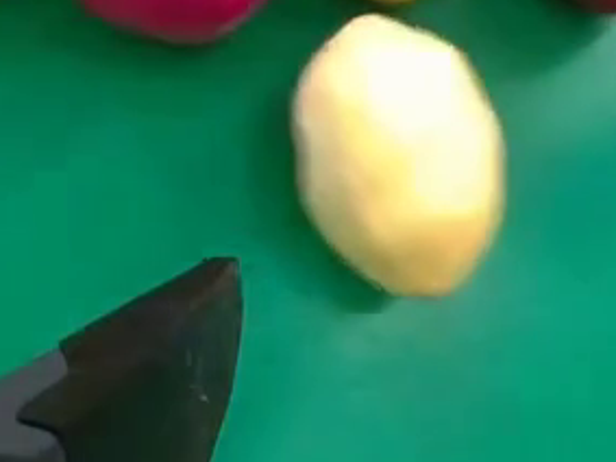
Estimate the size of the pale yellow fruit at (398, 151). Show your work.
Real size: about 7.6 cm
Opposite edges: (398, 22), (398, 293)
Size in the image = 293 - 22 = 271 px
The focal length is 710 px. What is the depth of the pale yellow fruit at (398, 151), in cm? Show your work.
Distance = focal length * real size / size in the image = 710 * 7.6 / 271 = 19.9 cm
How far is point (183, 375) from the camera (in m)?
0.082
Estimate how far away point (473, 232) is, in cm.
19.2
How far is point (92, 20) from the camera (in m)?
0.223
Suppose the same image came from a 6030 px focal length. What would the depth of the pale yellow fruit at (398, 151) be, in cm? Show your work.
Distance = focal length * real size / size in the image = 6030 * 7.6 / 271 = 169.1 cm
